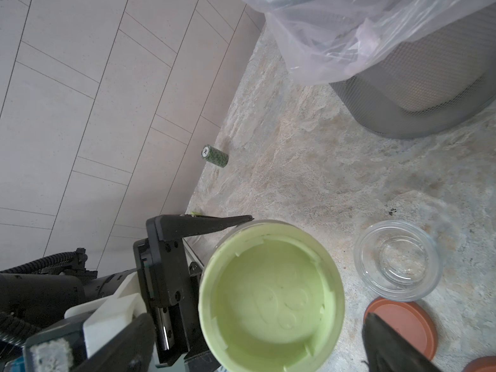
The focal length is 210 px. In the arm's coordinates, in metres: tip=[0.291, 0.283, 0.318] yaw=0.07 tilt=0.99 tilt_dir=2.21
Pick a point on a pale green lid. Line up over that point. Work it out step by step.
Pale green lid: pixel (271, 302)
Going straight down, the gripper lands at: (299, 312)
Gap right in the picture ≈ -0.014 m
Gap up in the picture ≈ 0.004 m
Picture right, in the arm's axes = (cos(yaw), sin(yaw)) = (cos(0.07), sin(0.07)) = (0.998, 0.070)
Picture up, in the arm's axes = (-sin(yaw), cos(yaw)) = (-0.070, 0.998)
Move = gap right × picture right + gap up × picture up = -0.014 × (0.998, 0.070) + 0.004 × (-0.070, 0.998) = (-0.014, 0.003) m
Target = tip + move = (0.291, 0.283) + (-0.014, 0.003) = (0.277, 0.286) m
Distance to move = √((-0.014)² + 0.003²) = 0.014 m
Lined up before the move (within 0.02 m)? 0.014 < 0.02, so yes
